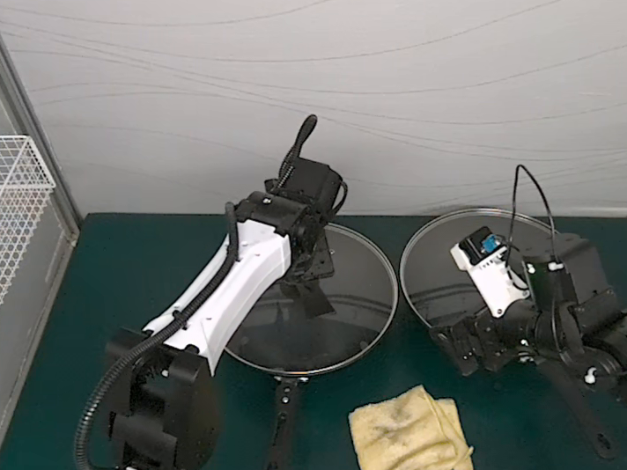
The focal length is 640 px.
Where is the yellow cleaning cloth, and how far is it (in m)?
(412, 448), 0.924 m
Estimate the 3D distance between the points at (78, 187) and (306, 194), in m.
0.647
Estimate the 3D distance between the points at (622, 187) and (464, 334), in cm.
68.4
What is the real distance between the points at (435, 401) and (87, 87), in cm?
74.3
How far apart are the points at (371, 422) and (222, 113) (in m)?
0.565
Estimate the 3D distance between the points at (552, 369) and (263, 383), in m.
0.418
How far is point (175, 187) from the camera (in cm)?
120.8
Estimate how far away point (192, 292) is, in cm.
60.8
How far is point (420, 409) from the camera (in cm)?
96.4
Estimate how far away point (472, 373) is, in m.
0.719
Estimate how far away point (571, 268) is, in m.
0.572
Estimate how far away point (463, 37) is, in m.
0.983
